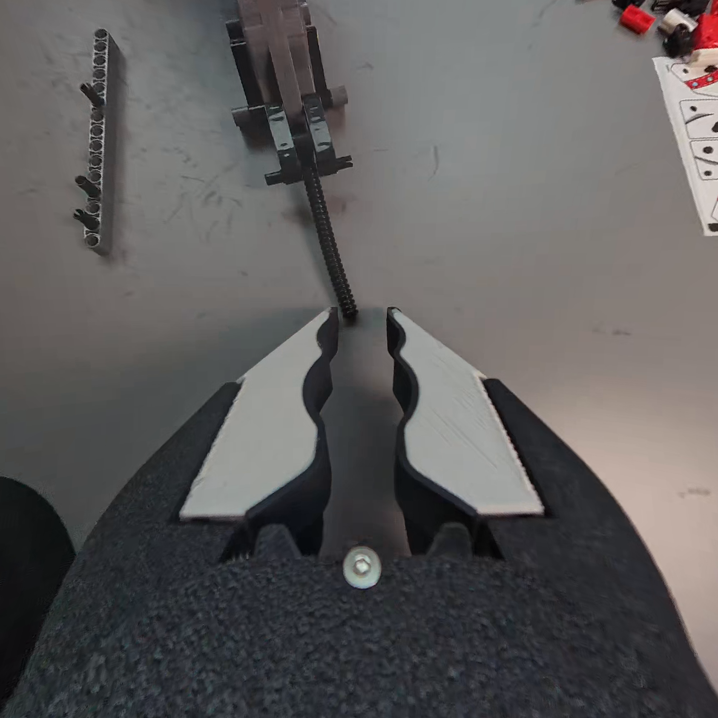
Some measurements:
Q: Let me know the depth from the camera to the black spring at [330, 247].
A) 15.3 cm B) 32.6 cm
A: A
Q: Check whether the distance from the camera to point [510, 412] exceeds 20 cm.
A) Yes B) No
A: B
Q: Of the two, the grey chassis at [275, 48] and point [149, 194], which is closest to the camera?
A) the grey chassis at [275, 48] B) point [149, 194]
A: A
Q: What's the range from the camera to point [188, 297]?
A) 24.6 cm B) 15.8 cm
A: B
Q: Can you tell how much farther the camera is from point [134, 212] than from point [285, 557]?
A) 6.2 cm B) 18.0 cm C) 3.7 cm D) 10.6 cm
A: D
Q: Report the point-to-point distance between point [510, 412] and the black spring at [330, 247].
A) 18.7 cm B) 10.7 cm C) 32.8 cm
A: B
